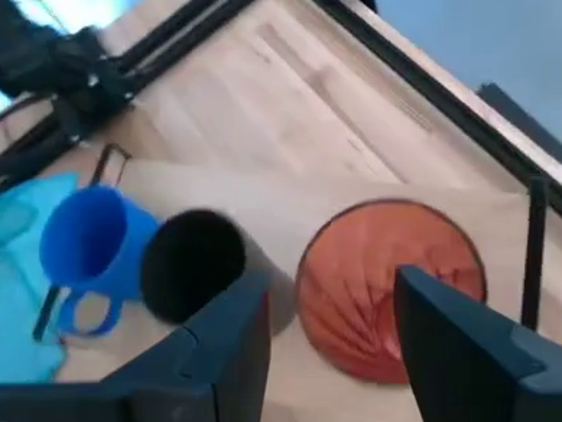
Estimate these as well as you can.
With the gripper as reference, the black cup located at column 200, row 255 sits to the left.
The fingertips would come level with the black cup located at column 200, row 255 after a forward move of 22 centimeters.
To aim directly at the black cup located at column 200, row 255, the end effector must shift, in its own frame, down.
